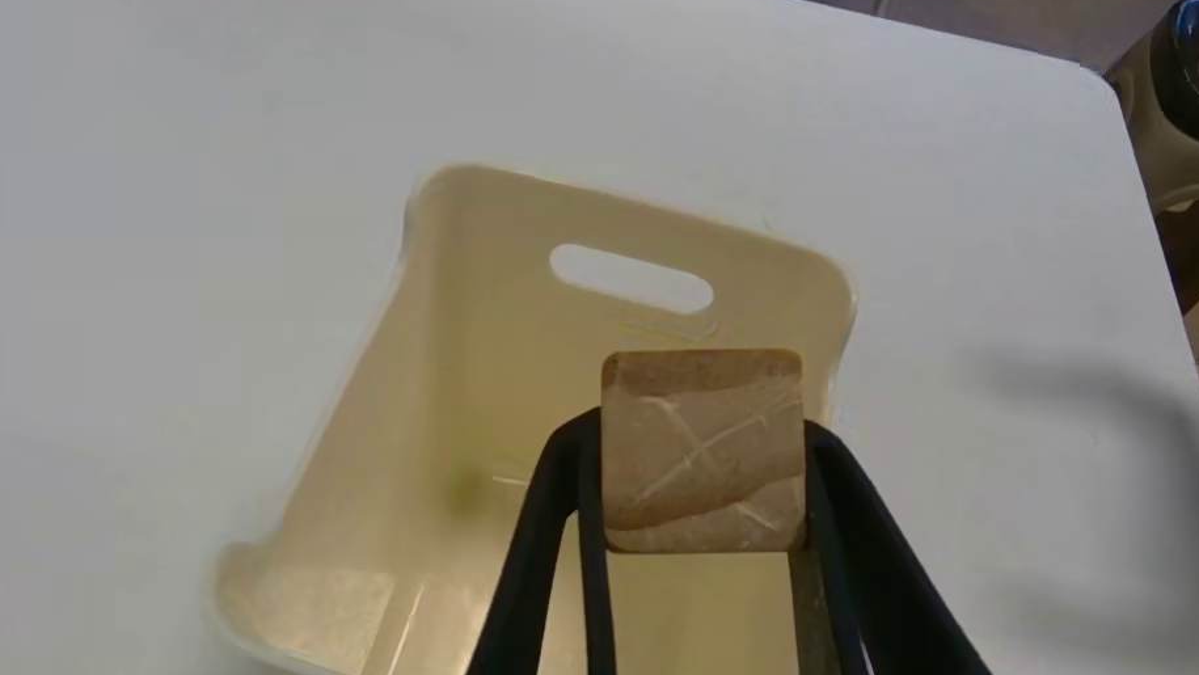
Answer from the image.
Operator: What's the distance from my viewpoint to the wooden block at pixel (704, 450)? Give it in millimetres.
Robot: 109
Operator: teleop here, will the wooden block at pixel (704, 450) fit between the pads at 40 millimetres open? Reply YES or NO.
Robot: YES
